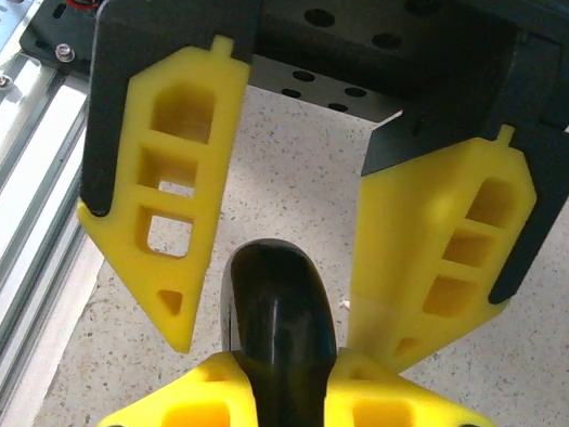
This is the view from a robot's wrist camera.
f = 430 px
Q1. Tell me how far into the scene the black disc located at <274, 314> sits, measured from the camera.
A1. 84 millimeters

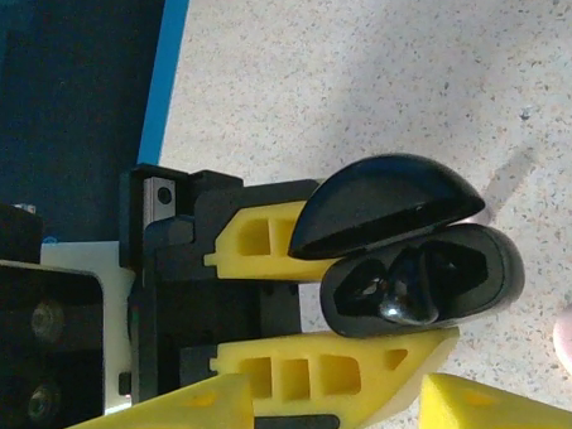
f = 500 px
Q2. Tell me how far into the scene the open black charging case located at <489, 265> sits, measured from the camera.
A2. 101 millimeters

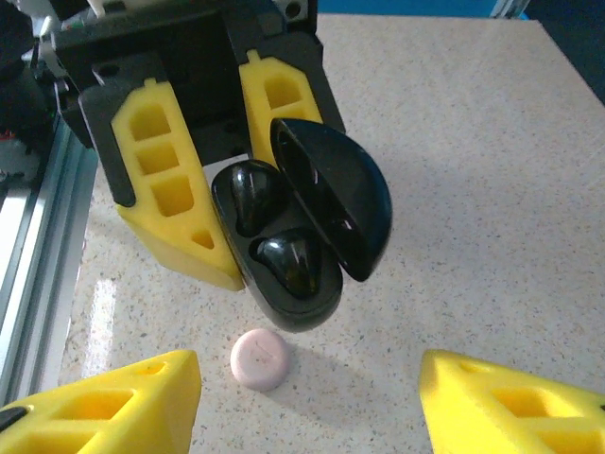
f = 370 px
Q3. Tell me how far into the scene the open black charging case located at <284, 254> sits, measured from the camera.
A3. 85 millimeters

